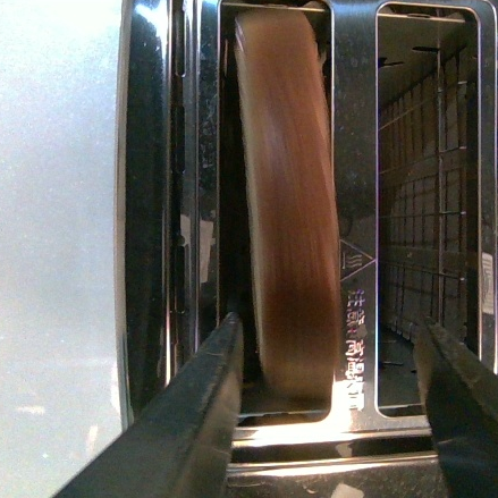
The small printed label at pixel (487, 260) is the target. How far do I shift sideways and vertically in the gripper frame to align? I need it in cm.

right 6.4cm, down 2.4cm

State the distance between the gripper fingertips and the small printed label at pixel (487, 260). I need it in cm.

9.4cm

